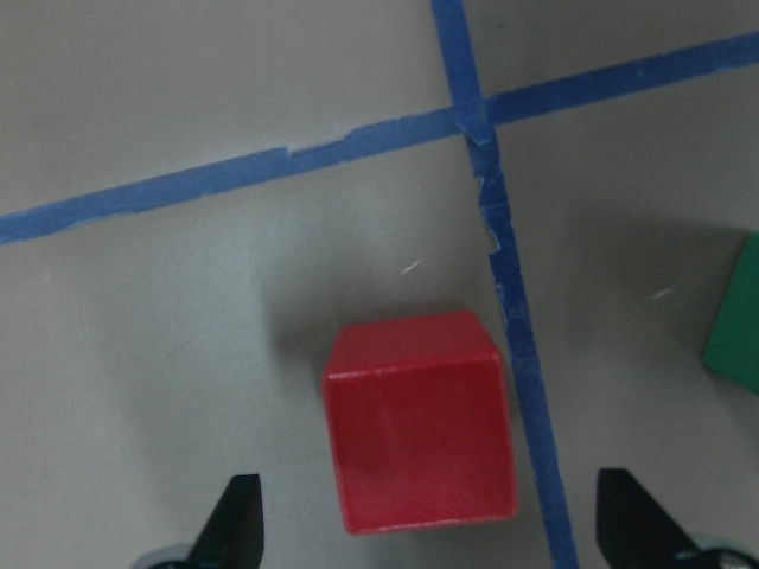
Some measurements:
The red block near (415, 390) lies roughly 3.5cm from the fingertips.
